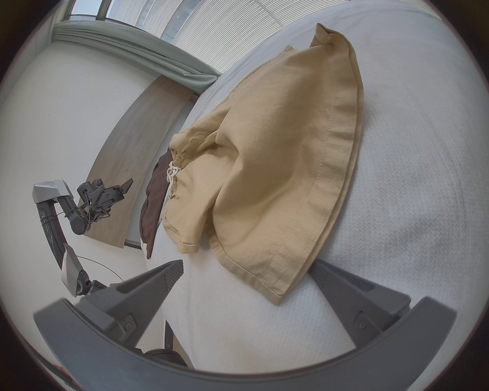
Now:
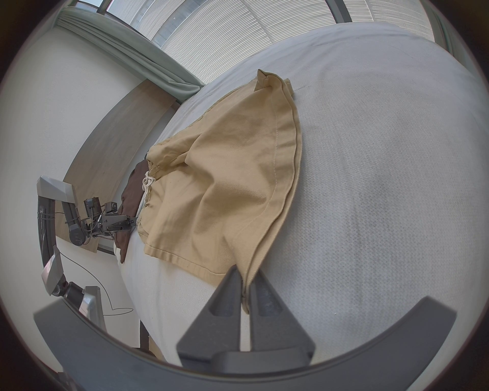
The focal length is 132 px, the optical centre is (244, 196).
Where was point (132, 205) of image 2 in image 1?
[157, 198]
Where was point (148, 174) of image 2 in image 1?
[172, 164]
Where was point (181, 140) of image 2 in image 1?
[211, 117]
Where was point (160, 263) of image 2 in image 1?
[191, 260]
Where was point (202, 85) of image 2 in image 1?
[220, 74]
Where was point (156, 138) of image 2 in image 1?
[177, 132]
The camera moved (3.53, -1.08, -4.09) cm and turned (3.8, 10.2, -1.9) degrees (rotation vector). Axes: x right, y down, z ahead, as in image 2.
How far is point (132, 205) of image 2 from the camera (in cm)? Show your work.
Match in image 1: (157, 198)
Lens distortion: too large to triangulate
Depth by eye ≈ 38.9 cm
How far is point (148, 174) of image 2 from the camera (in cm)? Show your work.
Match in image 1: (172, 164)
Lens distortion: too large to triangulate
Depth by eye ≈ 36.1 cm
